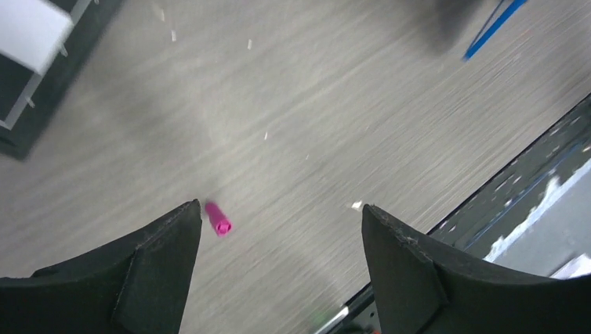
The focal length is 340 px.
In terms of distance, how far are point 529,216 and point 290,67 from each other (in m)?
0.448

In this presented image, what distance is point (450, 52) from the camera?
0.357 m

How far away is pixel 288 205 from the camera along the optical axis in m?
0.311

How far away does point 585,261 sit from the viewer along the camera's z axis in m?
0.616

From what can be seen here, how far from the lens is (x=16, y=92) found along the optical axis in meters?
0.182

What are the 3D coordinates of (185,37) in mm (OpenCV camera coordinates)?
(-78, -92, 237)

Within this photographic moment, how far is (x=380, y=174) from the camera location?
1.161 feet

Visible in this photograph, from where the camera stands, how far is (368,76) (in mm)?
317

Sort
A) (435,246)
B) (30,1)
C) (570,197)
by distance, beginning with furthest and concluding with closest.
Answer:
1. (570,197)
2. (30,1)
3. (435,246)

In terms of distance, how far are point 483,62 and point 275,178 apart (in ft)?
0.902

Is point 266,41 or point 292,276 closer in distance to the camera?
point 266,41

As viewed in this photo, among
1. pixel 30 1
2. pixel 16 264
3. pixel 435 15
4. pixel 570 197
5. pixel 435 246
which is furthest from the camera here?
pixel 570 197

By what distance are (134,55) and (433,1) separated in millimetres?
277

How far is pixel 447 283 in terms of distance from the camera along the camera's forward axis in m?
0.072

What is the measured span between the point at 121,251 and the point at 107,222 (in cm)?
18.2

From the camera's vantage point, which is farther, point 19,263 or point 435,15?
point 435,15

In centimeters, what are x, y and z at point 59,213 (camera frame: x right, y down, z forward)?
(-16.4, 3.3, 22.8)

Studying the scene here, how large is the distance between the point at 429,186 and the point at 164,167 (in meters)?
0.291

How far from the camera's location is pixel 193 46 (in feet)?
0.789

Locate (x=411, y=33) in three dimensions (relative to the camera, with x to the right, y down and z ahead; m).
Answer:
(0.111, -0.128, 0.327)

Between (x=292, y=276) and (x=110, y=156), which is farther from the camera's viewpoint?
(x=292, y=276)

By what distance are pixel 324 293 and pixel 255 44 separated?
25.8 cm

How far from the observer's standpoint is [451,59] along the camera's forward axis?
1.177ft
